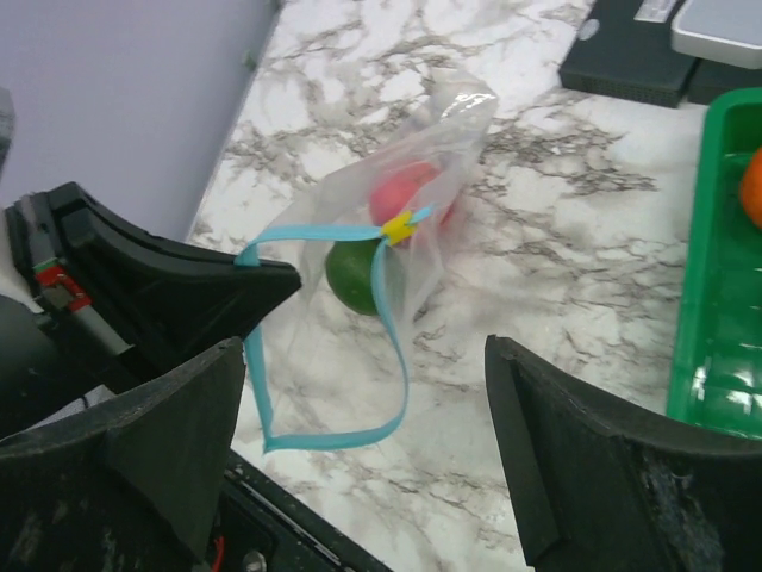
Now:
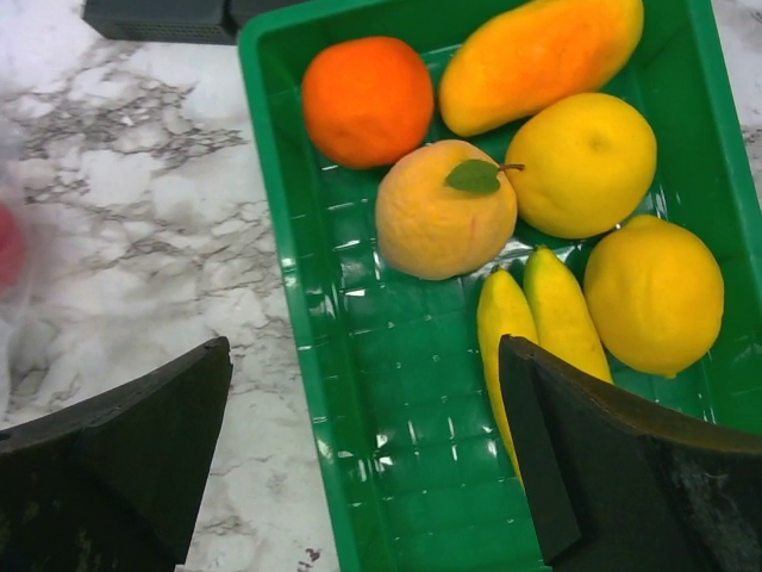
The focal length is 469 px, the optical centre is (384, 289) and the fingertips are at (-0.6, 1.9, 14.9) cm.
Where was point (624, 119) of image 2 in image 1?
out of view
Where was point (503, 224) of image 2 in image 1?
out of view
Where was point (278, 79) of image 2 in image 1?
[726, 143]
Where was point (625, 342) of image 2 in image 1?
out of view
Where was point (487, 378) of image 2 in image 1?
out of view
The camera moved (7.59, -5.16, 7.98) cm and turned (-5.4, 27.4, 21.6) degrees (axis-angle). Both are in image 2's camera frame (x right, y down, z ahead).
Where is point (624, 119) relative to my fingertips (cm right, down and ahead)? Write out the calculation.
In image 1: out of view, so can't triangulate
Estimated depth ≈ 22.9 cm
Right of the camera ≈ 11.9 cm
Down from the camera ≈ -8.4 cm
From the fingertips = (right, down, depth) − fingertips = (11.9, -8.4, 22.9) − (-0.6, 1.9, 14.9) = (12.5, -10.3, 8.0) cm
Would closing now pinch that exact spot? no
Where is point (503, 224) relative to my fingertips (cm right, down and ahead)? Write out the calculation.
In image 1: out of view, so can't triangulate
Estimated depth ≈ 24.0 cm
Right of the camera = (x − centre x) × depth / focal length = (503 − 384) × 24.0 / 469 = 6.1 cm
Down from the camera = (y − centre y) × depth / focal length = (224 − 289) × 24.0 / 469 = -3.3 cm
From the fingertips = (right, down, depth) − fingertips = (6.1, -3.3, 24.0) − (-0.6, 1.9, 14.9) = (6.7, -5.2, 9.1) cm
Would closing now pinch that exact spot? no
